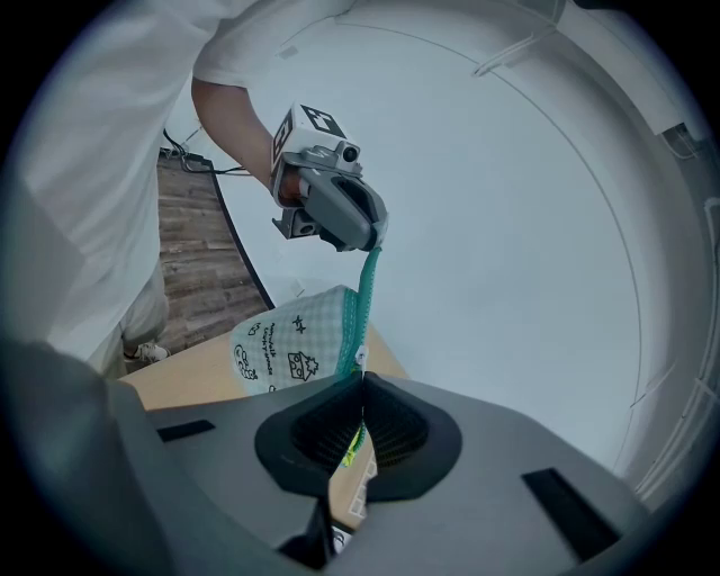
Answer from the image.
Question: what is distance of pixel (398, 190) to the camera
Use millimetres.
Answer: 729

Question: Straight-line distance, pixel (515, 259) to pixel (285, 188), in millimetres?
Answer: 867

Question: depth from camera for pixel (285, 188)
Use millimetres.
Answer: 166

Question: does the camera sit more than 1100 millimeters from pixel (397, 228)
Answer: No

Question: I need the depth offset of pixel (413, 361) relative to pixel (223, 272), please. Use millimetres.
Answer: -188

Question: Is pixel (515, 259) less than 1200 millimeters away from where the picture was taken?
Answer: Yes

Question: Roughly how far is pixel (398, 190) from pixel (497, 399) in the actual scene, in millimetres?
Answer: 1243

